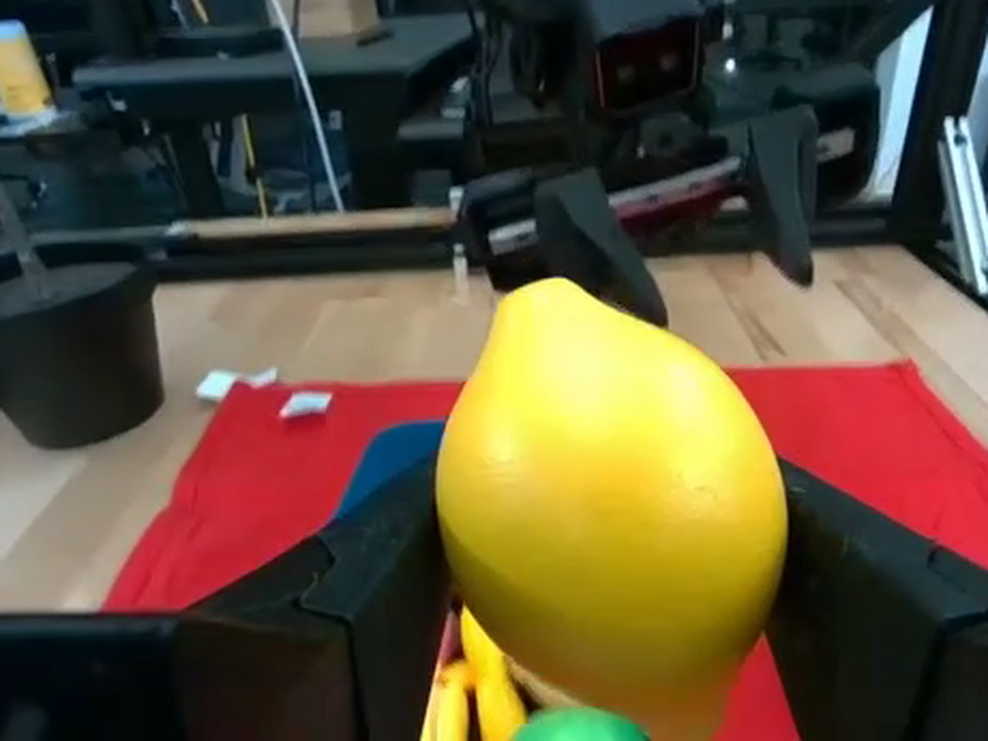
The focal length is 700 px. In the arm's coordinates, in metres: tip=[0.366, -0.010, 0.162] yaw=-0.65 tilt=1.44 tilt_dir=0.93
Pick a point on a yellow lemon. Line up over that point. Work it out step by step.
Yellow lemon: pixel (607, 495)
Going straight down, the gripper lands at: (602, 484)
Error right in the image ≈ -0.002 m
Error up in the image ≈ -0.027 m
Image right, in the arm's axes = (cos(yaw), sin(yaw)) = (cos(-0.65), sin(-0.65)) = (0.796, -0.605)
Image up, in the arm's axes = (-sin(yaw), cos(yaw)) = (0.605, 0.796)
Move = error right × image right + error up × image up = -0.002 × (0.796, -0.605) + (-0.027) × (0.605, 0.796) = (-0.018, -0.020) m
New position = tip + move = (0.366, -0.010) + (-0.018, -0.020) = (0.348, -0.030) m
Distance to move = √((-0.018)² + (-0.020)²) = 0.027 m
Lined up before the move (within 0.02 m)? 0.027 ≥ 0.02, so no
